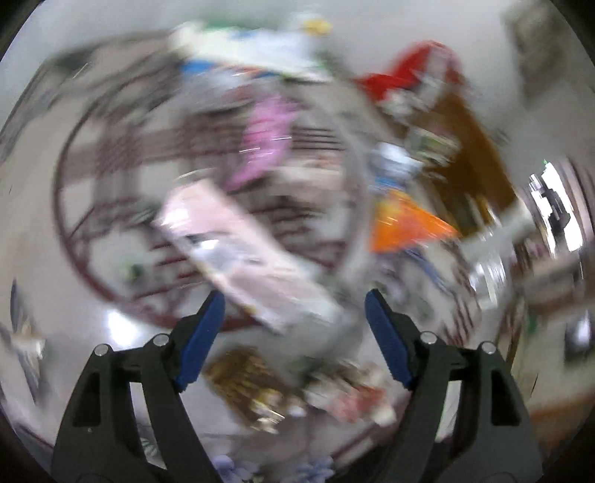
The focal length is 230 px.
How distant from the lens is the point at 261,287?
7.48 inches

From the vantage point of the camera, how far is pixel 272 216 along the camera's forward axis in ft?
0.84

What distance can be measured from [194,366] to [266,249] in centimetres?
12.9

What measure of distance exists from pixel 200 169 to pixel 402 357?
25.5 cm

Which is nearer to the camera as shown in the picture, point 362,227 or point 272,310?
point 272,310

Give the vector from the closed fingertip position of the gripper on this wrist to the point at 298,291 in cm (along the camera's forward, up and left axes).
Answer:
(5.8, -1.4, -0.2)

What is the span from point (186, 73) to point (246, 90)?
148 mm

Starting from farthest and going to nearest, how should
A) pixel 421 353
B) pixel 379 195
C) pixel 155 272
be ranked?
pixel 379 195
pixel 155 272
pixel 421 353

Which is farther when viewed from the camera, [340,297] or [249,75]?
[249,75]

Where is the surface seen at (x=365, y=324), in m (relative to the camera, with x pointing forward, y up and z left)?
(0.252, -0.109, -0.084)

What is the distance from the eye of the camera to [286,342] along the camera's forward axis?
0.21 m

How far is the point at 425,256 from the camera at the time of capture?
352 mm

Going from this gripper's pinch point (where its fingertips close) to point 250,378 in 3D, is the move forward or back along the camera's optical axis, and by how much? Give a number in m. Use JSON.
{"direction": "forward", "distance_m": 0.028}

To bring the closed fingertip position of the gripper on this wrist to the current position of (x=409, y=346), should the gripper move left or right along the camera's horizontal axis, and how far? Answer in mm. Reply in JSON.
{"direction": "right", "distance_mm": 43}

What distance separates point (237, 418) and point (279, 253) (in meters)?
0.16

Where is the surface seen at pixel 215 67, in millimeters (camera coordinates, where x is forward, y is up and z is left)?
(298, 285, 137)

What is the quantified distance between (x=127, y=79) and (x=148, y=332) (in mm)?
384

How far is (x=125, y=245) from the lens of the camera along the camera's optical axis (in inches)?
6.89

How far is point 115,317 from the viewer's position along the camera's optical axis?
14.7cm

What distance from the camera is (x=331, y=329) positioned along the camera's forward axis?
0.761 feet

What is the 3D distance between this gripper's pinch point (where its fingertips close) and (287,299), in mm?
60

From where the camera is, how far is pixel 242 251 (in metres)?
0.19

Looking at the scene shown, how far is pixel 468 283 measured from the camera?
15.21 inches

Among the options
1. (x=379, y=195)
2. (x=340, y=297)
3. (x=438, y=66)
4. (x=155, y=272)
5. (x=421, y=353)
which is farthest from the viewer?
(x=438, y=66)

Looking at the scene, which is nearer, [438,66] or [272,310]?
[272,310]

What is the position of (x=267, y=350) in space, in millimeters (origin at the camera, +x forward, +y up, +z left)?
(197, -111, 27)

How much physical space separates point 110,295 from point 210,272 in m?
0.10
